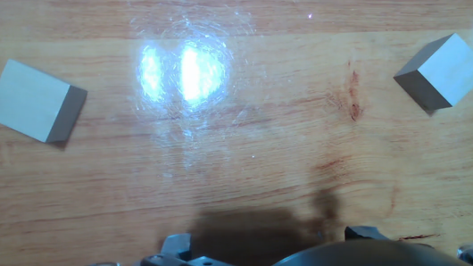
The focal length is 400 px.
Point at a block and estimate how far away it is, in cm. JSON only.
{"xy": [35, 104], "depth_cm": 36.5}
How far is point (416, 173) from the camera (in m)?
0.426
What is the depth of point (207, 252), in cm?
42.7
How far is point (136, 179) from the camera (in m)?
0.427
